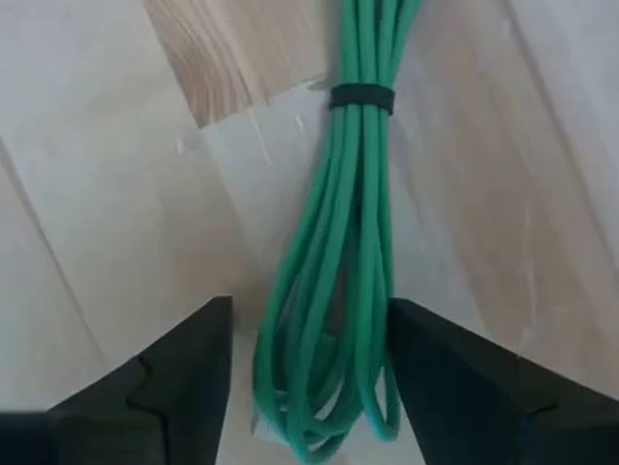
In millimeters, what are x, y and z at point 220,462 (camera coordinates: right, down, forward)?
(-22, 55, 111)

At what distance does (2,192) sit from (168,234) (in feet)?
0.13

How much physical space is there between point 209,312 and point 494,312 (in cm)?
6.7

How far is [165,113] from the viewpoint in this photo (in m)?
0.10

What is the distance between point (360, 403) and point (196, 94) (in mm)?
77

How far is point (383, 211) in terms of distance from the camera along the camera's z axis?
10.2cm

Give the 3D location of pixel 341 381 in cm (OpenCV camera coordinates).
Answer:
(0.7, 3.2, 10.3)

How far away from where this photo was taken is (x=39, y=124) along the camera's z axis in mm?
102

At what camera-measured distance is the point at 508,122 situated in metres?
0.11

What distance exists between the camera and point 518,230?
0.11 meters

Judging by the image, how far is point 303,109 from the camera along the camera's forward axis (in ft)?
0.35

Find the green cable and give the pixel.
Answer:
(351, 249)

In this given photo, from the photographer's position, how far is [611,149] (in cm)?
11.4

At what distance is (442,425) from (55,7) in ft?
0.38

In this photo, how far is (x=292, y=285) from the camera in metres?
0.10
